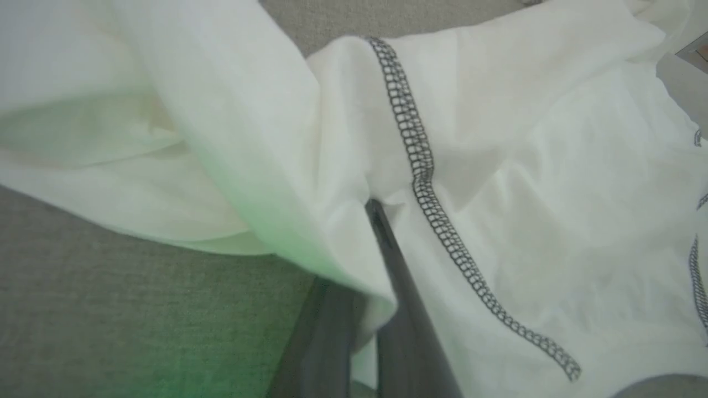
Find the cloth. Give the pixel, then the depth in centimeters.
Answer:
[553,166], 12.5 centimeters

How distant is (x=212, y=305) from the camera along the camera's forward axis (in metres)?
0.083

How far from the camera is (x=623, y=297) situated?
124mm

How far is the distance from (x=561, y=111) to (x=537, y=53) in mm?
32

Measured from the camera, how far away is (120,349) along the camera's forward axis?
74 mm

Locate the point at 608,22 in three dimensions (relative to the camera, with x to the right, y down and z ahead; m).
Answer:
(0.146, -0.095, 0.147)

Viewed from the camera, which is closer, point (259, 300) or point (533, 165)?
point (259, 300)

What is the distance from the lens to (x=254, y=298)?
87 mm

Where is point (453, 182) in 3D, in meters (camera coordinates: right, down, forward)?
(0.039, -0.003, 0.106)

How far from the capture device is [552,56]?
4.98 inches

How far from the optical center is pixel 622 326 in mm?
120

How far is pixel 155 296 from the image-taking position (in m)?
0.080

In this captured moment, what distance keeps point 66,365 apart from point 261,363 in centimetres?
5.4

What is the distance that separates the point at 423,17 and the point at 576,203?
0.420ft

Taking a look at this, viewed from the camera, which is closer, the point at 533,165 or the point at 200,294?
the point at 200,294

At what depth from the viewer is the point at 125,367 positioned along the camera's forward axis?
0.073 metres

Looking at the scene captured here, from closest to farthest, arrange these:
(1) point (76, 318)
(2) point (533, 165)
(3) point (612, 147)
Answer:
1. (1) point (76, 318)
2. (2) point (533, 165)
3. (3) point (612, 147)

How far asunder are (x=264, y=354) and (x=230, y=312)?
17 millimetres
